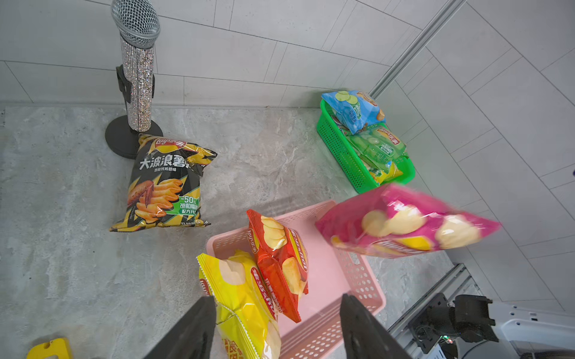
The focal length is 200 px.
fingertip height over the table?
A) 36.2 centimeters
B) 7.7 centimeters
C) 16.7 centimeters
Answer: A) 36.2 centimeters
